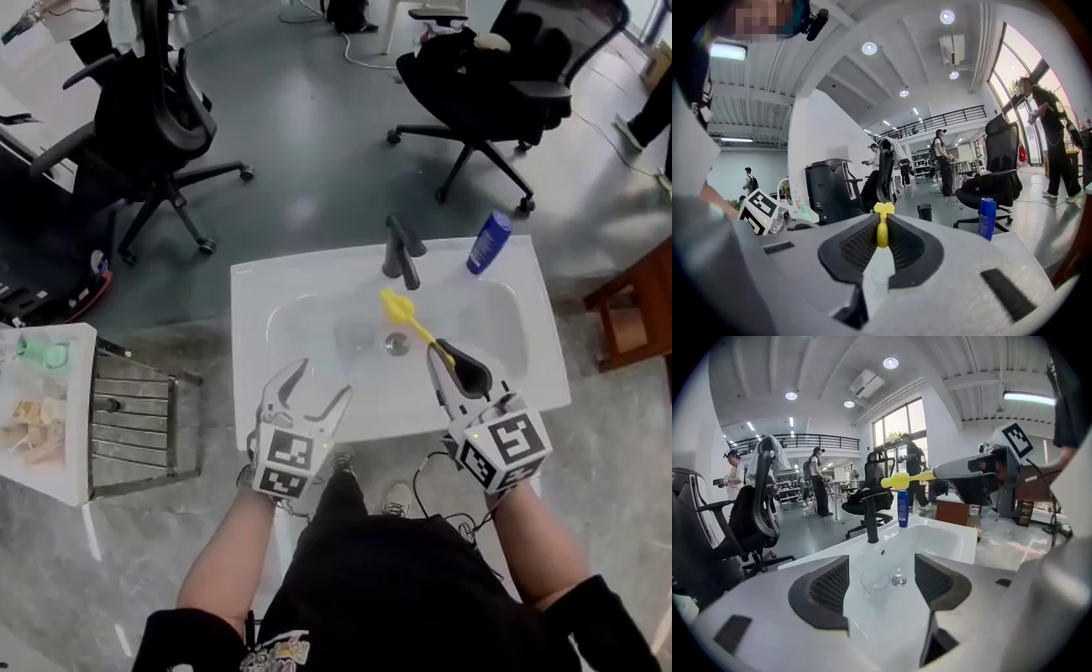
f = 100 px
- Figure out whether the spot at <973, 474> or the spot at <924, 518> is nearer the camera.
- The spot at <973, 474>.
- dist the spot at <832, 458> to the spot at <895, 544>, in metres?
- 6.40 m.
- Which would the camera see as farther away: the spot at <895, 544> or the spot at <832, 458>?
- The spot at <832, 458>.
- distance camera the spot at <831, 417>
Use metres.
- 4.17 m.
